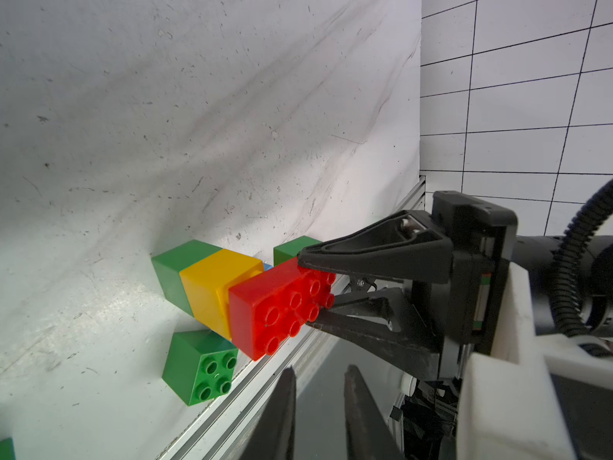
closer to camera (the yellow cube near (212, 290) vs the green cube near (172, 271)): the yellow cube
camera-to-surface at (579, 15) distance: 40.5 cm
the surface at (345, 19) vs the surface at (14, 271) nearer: the surface at (14, 271)
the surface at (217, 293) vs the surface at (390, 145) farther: the surface at (390, 145)
